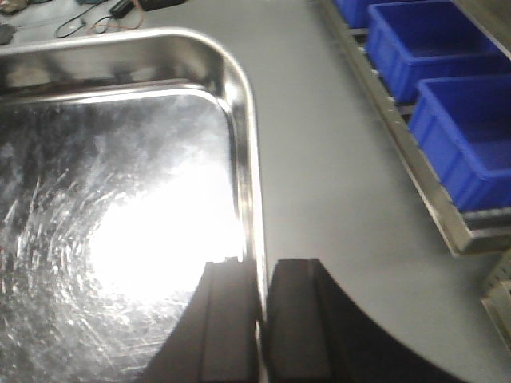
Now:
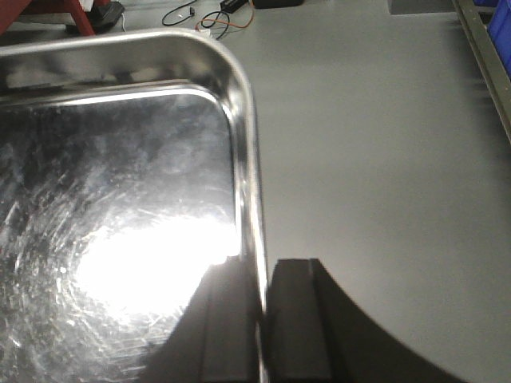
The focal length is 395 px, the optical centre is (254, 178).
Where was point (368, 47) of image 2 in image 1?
[255, 31]
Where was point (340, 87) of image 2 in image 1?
hidden
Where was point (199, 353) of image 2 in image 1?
on the gripper
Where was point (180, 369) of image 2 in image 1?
on the gripper
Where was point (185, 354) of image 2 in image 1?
on the gripper
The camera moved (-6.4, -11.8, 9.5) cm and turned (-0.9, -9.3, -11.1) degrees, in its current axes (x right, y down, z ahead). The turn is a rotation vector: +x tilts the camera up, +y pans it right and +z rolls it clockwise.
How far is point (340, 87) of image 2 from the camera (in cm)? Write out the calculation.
Same point in image 1: hidden, so can't triangulate
Estimated depth ≈ 183.4 cm
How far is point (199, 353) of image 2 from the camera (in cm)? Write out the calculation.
Same point in image 1: it moves with the camera, so can't triangulate
Estimated depth ≈ 7.9 cm
